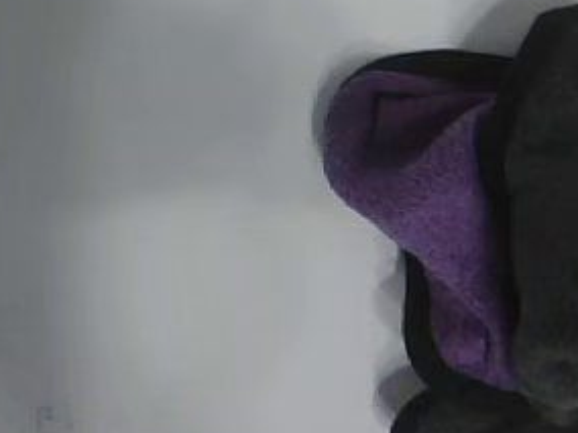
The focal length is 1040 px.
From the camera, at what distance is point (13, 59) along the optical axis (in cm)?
31.7

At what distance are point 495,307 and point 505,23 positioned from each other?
0.257 ft

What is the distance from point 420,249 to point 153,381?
0.098 meters

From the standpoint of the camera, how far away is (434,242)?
265mm

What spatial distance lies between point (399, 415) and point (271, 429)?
0.041 meters

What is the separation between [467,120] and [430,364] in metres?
0.064

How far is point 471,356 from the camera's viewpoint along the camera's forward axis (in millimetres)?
266

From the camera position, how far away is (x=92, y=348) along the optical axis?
1.045 ft

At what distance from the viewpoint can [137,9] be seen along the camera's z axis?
30.7cm

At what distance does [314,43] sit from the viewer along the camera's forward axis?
0.296 m

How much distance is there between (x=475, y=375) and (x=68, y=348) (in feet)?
0.417

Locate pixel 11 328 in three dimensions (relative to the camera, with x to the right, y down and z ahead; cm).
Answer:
(-8.7, 3.5, 32.4)

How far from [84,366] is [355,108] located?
0.118m

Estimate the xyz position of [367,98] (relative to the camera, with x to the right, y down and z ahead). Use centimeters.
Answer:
(2.1, -3.2, 27.9)

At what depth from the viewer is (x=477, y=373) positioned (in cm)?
26.6

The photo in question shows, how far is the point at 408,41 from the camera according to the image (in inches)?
11.38

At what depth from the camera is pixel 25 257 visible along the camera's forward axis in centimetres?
32.2

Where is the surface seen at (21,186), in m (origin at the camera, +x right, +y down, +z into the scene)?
(-0.083, -0.009, 0.320)
